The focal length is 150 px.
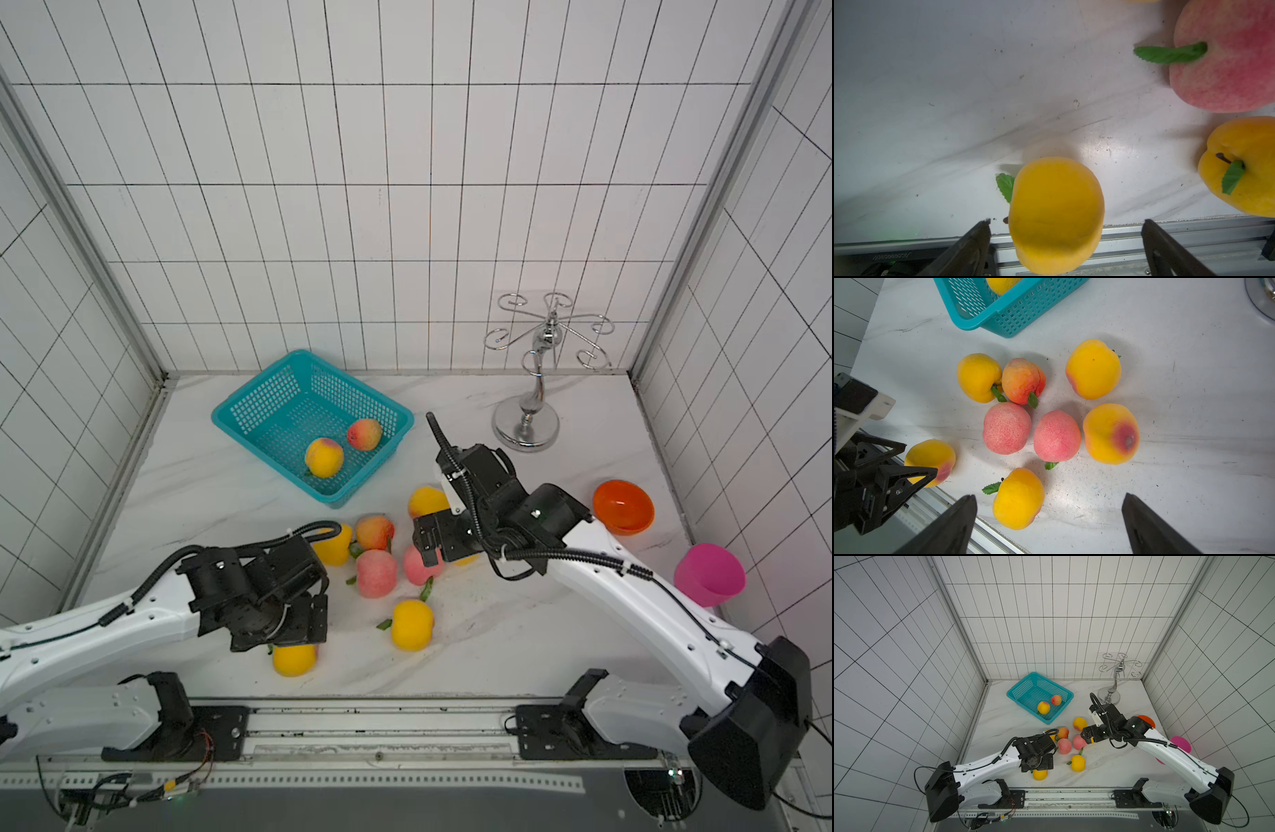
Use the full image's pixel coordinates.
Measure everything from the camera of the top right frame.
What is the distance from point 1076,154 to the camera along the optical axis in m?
0.153

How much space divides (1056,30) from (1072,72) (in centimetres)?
3.0

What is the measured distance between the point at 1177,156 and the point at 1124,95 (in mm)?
93

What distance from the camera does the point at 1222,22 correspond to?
88mm

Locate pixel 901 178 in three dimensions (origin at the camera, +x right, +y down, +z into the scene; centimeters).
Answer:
(-14.6, 3.4, 14.0)

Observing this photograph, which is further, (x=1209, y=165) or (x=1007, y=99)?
(x=1209, y=165)

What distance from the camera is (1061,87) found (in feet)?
0.429

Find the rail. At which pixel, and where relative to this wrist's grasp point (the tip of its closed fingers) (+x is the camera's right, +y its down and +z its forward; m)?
(1191,230), offset (0.179, 0.067, 0.118)

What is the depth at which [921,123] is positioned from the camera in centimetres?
12.7

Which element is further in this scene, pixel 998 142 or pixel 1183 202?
pixel 1183 202

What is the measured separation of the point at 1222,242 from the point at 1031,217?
31.0cm

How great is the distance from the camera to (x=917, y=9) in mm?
103

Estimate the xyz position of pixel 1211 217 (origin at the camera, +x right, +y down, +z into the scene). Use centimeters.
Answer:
(20.2, 10.0, 20.8)

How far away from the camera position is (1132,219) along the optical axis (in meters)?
0.191

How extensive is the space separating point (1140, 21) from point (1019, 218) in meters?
0.160

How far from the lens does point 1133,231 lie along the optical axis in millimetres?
199

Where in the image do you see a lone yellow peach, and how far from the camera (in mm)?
(1056, 210), 93 mm

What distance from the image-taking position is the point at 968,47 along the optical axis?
0.114 meters
